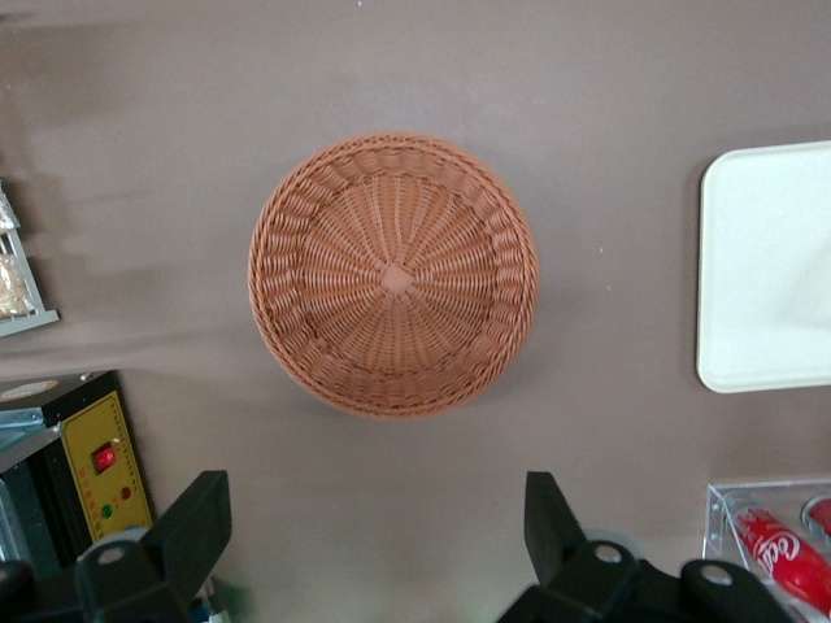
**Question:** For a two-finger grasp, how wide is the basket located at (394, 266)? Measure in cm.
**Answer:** 29.2 cm

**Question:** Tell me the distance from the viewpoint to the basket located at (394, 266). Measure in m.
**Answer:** 0.549 m

